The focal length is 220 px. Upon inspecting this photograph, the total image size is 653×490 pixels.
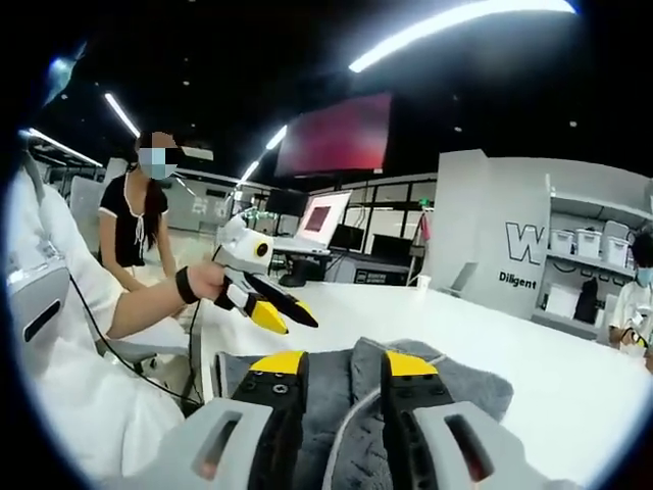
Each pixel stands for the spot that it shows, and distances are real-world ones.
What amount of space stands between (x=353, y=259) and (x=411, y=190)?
2.40 meters

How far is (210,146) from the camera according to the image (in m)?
3.80

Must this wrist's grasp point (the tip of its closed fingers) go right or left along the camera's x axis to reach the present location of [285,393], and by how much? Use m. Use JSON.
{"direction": "left", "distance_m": 0.030}

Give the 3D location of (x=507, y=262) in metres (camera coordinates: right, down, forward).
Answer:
(2.067, 0.096, 2.052)

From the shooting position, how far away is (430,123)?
225.3 centimetres

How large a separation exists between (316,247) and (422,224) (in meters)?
2.31

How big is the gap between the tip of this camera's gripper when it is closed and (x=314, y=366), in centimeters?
16.2

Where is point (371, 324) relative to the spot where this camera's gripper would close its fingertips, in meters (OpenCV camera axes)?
(0.068, 0.109, 0.365)

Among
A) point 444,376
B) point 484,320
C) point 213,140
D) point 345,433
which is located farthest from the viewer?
point 213,140

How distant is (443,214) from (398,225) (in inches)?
60.46

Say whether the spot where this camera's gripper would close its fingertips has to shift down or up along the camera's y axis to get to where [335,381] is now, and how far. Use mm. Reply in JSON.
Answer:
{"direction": "down", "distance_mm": 97}

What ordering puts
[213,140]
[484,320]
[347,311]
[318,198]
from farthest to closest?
[213,140]
[318,198]
[484,320]
[347,311]

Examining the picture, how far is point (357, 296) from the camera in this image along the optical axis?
743 mm

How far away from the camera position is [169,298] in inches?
10.77

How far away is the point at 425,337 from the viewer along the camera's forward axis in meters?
0.45

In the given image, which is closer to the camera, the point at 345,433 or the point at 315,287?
the point at 345,433

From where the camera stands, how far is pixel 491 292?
2.19m

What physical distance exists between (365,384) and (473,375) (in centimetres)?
18.0

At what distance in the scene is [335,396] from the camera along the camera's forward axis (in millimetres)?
199

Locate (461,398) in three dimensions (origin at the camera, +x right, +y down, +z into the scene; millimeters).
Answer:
(155, 181, 194)

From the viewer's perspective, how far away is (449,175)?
263.0cm

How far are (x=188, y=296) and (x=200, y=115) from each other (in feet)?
13.02

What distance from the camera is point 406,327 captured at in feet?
1.66

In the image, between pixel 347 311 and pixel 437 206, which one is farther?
pixel 437 206

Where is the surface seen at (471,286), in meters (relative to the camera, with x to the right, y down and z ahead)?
(1.741, 0.409, 2.422)

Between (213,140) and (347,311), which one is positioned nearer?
(347,311)

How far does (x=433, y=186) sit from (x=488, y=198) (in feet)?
4.71
